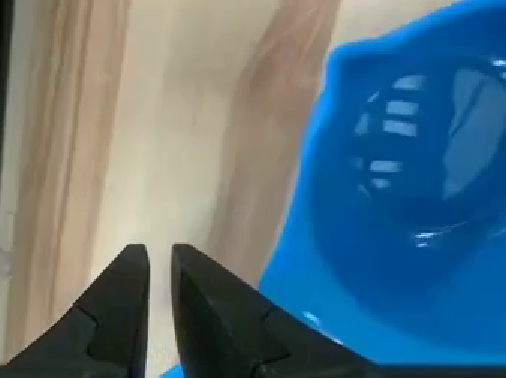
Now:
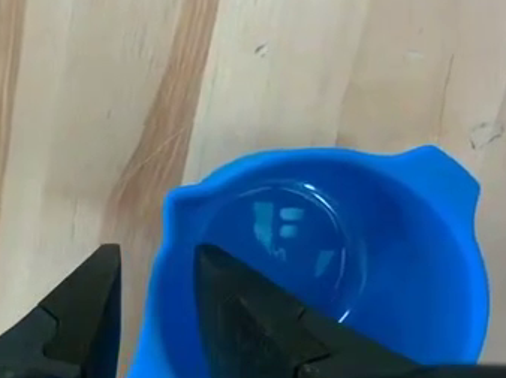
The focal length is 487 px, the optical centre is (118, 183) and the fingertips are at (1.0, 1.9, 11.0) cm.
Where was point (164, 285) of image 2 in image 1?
[317, 160]
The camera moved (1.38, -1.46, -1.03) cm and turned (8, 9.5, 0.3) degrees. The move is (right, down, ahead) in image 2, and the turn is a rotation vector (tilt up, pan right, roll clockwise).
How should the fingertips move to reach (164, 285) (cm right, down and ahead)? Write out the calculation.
Match in image 1: (317, 160)
Lens distortion: small
With the camera's turn undone = (317, 160) rotated by (-8, -9.5, -0.3) degrees = (228, 227)
Disparity in x = 228 − 164 = 64 px
Pixels from centre = 228 − 118 = 110 px
Depth = (focal length × move right − pixels from centre × move ahead) / disparity = (487 × 1.38 − 110 × (-1.03)) / 64 = (672.06 − (-113.3)) / 64 = 785.36 / 64 = 12.3 cm
Right of the camera = (x − centre x) × depth / focal length = (164 − 118) × 12.3 / 487 = 1.2 cm
Down from the camera = (y − centre y) × depth / focal length = (285 − 183) × 12.3 / 487 = 2.6 cm
Offset = (right, down, depth) − fingertips = (1.2, 2.6, 12.3) − (1.0, 1.9, 11.0) = (0.2, 0.7, 1.3) cm
If I closed now, would that point be between the fingertips? maybe
